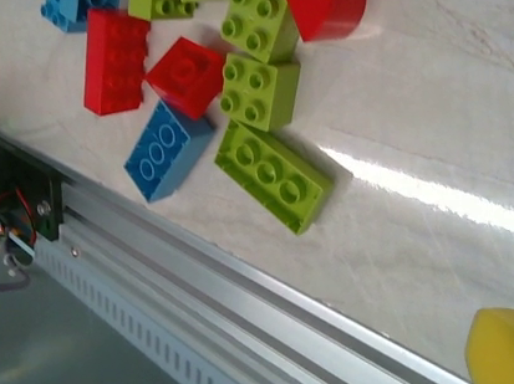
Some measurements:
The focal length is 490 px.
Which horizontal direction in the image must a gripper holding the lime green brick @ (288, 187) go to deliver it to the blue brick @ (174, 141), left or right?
left
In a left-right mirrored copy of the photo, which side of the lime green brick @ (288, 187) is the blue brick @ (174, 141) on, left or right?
right
